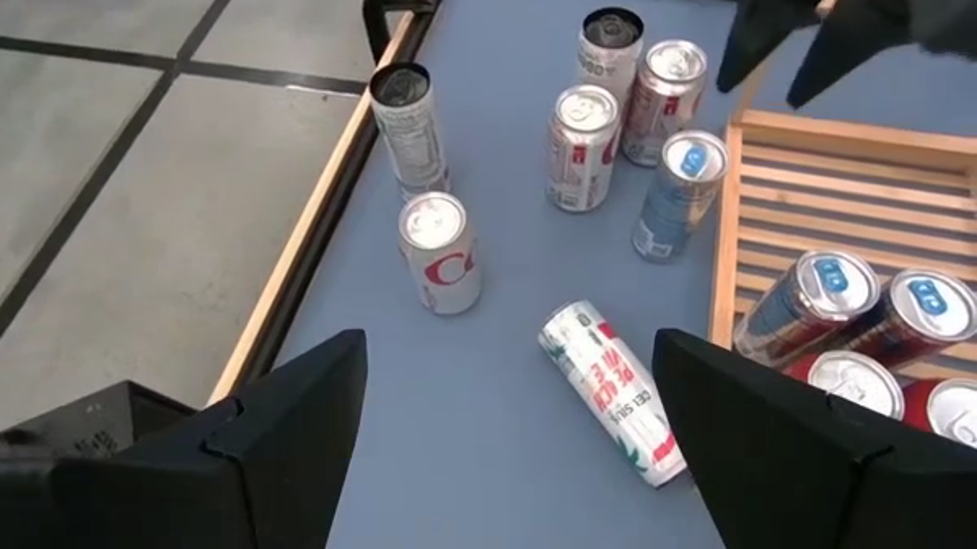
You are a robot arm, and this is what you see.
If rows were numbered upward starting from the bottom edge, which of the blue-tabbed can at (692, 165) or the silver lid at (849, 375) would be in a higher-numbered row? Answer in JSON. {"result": "the blue-tabbed can"}
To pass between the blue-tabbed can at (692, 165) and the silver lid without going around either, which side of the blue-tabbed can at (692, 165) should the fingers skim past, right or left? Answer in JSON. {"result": "right"}
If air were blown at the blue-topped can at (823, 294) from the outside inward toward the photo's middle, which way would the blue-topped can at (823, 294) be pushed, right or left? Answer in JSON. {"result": "left"}
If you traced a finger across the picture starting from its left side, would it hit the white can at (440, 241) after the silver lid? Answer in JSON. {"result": "no"}
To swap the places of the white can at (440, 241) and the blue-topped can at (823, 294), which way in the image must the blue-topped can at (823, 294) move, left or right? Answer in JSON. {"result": "left"}
